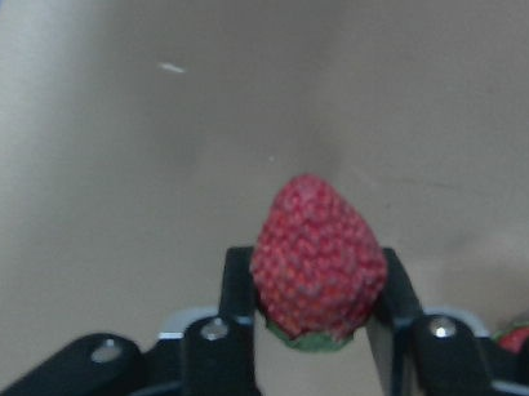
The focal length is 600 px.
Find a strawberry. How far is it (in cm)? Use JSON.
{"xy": [319, 266], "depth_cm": 13.1}
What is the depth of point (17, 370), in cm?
22.0
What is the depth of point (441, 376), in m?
0.097
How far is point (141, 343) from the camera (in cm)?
20.3
